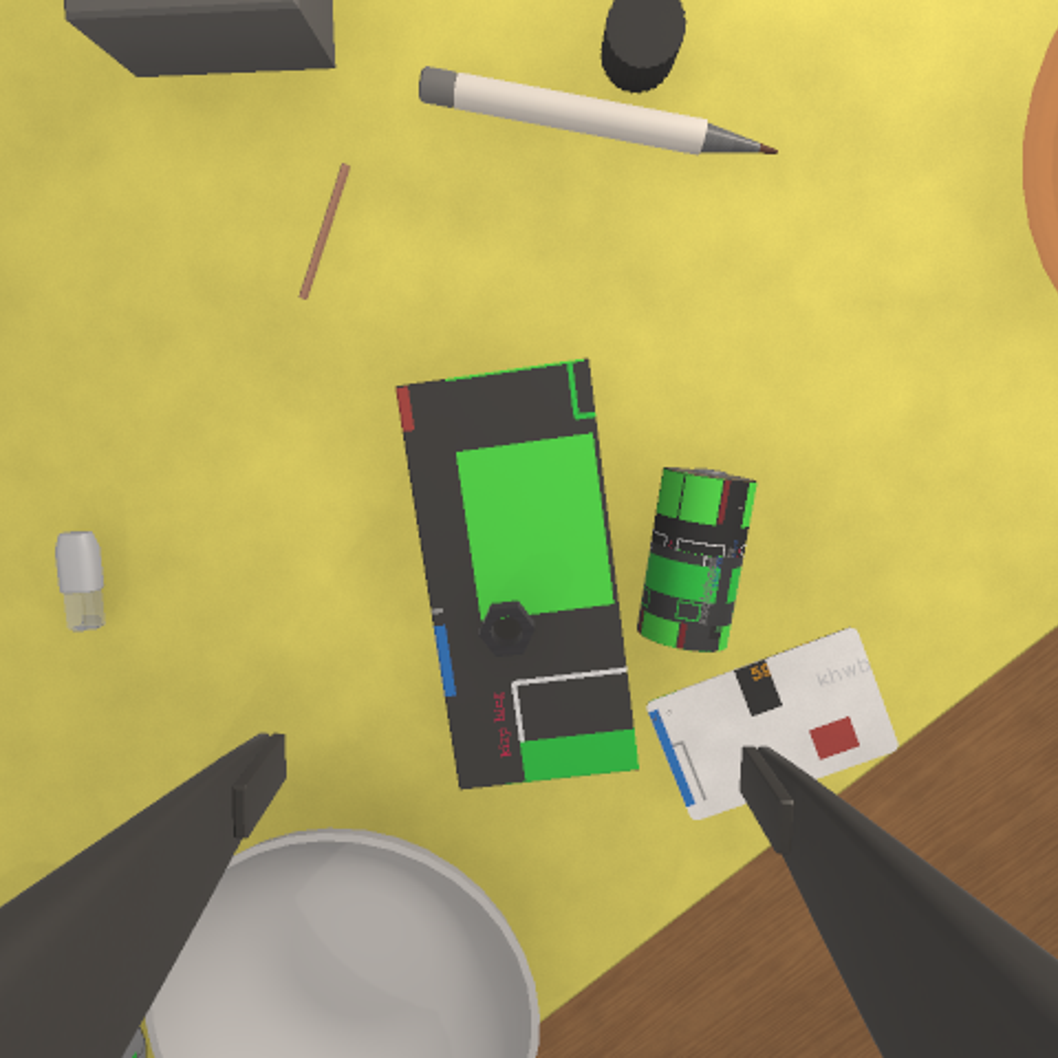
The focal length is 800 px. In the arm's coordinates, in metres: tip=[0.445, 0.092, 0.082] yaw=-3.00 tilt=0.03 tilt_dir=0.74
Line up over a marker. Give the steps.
Marker: at (580, 113)
Going straight down, the gripper lands at: (524, 596)
Error right in the image ~ 0.014 m
Error up in the image ~ 0.162 m
Image right, in the arm's axes = (cos(yaw), sin(yaw)) = (cos(-3.00), sin(-3.00)) = (-0.990, -0.141)
Image up, in the arm's axes = (-sin(yaw), cos(yaw)) = (0.141, -0.990)
Move = error right * image right + error up * image up = 0.014 * (-0.990, -0.141) + 0.162 * (0.141, -0.990) = (0.009, -0.162) m
Target = tip + move = (0.445, 0.092) + (0.009, -0.162) = (0.454, -0.070) m
Distance to move = sqrt(0.009**2 + (-0.162)**2) = 0.162 m
Lined up before the move (within 0.02 m)? 0.162 >= 0.02, so no
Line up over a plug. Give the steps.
Plug: at (80, 578)
Going straight down, the gripper lands at: (524, 596)
Error right in the image ~ -0.171 m
Error up in the image ~ -0.006 m (as if seen from straight overhead; perspective puts the point's pixel above the landing spot)
Image right, in the arm's axes = (cos(yaw), sin(yaw)) = (cos(-3.00), sin(-3.00)) = (-0.990, -0.141)
Image up, in the arm's axes = (-sin(yaw), cos(yaw)) = (0.141, -0.990)
Move = error right * image right + error up * image up = -0.171 * (-0.990, -0.141) + (-0.006) * (0.141, -0.990) = (0.168, 0.030) m
Target = tip + move = (0.445, 0.092) + (0.168, 0.030) = (0.613, 0.122) m
Distance to move = sqrt(0.168**2 + 0.030**2) = 0.171 m
Lined up before the move (within 0.02 m)? 0.171 >= 0.02, so no
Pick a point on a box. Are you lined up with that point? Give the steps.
Box: at (532, 549)
Going straight down, the gripper lands at: (524, 596)
Error right in the image ~ 0.002 m
Error up in the image ~ 0.016 m
Image right, in the arm's axes = (cos(yaw), sin(yaw)) = (cos(-3.00), sin(-3.00)) = (-0.990, -0.141)
Image up, in the arm's axes = (-sin(yaw), cos(yaw)) = (0.141, -0.990)
Move = error right * image right + error up * image up = 0.002 * (-0.990, -0.141) + 0.016 * (0.141, -0.990) = (0.000, -0.016) m
Target = tip + move = (0.445, 0.092) + (0.000, -0.016) = (0.445, 0.076) m
Distance to move = sqrt(0.000**2 + (-0.016)**2) = 0.016 m
Lined up (within 0.02 m)? 0.016 < 0.02, so yes
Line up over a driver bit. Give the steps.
Driver bit: at (325, 230)
Going straight down, the gripper lands at: (524, 596)
Error right in the image ~ -0.076 m
Error up in the image ~ 0.124 m
Image right, in the arm's axes = (cos(yaw), sin(yaw)) = (cos(-3.00), sin(-3.00)) = (-0.990, -0.141)
Image up, in the arm's axes = (-sin(yaw), cos(yaw)) = (0.141, -0.990)
Move = error right * image right + error up * image up = -0.076 * (-0.990, -0.141) + 0.124 * (0.141, -0.990) = (0.093, -0.112) m
Target = tip + move = (0.445, 0.092) + (0.093, -0.112) = (0.538, -0.020) m
Distance to move = sqrt(0.093**2 + (-0.112)**2) = 0.146 m
Lined up before the move (within 0.02 m)? 0.146 >= 0.02, so no
